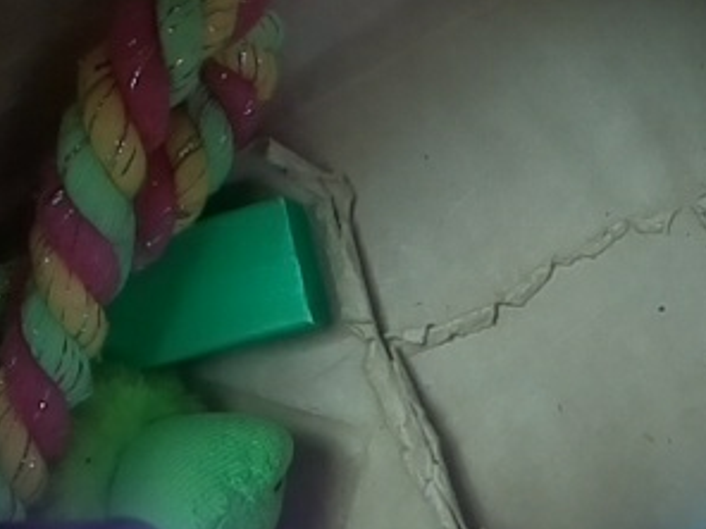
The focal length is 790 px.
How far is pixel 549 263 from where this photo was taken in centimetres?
18.3

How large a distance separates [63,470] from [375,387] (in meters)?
0.069

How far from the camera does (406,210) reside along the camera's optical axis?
191 millimetres

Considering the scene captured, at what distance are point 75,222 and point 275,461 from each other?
0.201 feet

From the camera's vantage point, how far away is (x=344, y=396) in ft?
0.616

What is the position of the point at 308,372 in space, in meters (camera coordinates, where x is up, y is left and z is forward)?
(-0.026, 0.011, 0.190)

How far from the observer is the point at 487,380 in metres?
0.184

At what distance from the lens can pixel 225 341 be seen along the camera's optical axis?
179mm

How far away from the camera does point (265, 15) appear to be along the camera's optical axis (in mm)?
173

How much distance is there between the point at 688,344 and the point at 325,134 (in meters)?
0.099

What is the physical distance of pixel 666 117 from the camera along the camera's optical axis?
17.9 cm

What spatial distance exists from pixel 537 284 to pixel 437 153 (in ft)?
0.130

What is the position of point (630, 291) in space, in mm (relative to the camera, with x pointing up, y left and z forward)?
(-6, -64, 177)

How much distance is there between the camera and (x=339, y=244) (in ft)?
0.624

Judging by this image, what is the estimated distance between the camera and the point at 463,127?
0.622ft

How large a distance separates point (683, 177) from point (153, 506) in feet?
0.445

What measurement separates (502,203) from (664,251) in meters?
0.040

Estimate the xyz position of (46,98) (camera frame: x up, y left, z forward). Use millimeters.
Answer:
(34, 64, 171)
